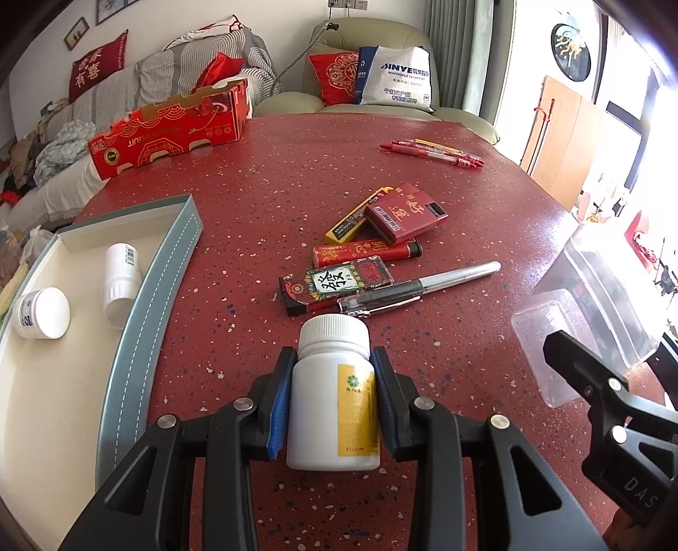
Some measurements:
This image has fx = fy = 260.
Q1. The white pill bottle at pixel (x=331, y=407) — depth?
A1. 8.1 cm

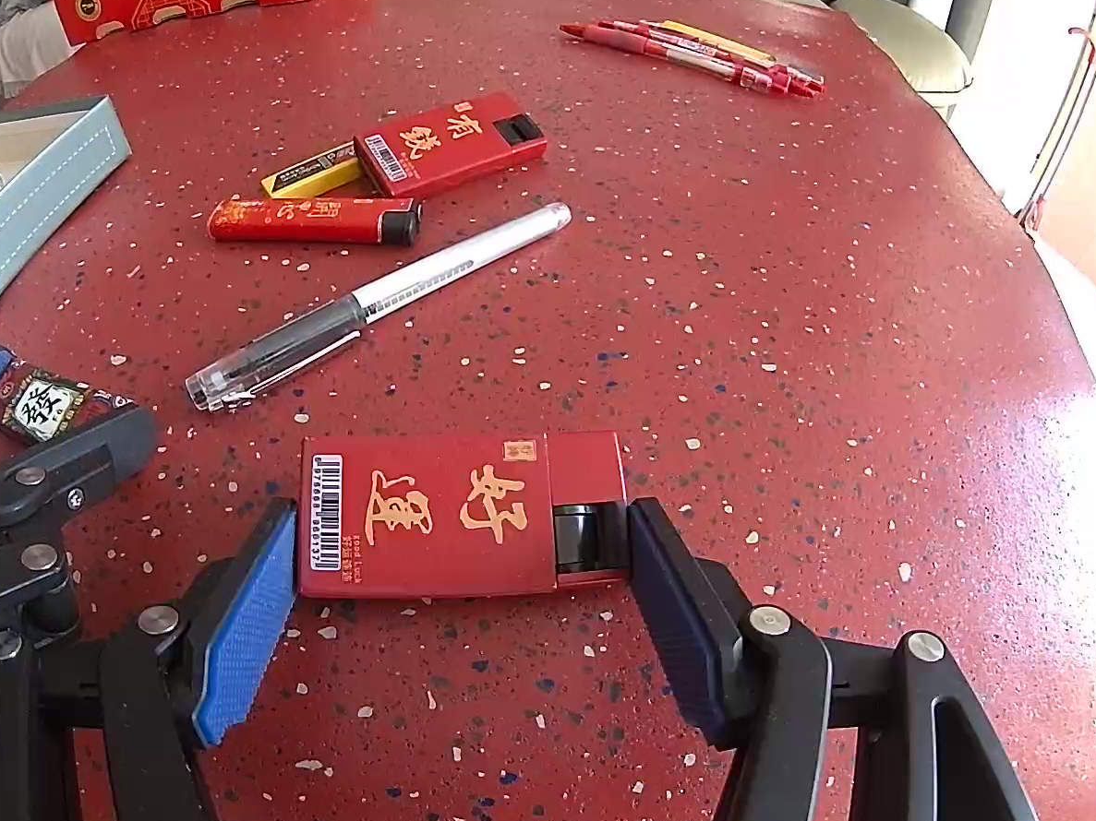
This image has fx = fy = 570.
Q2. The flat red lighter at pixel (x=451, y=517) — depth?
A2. 11.0 cm

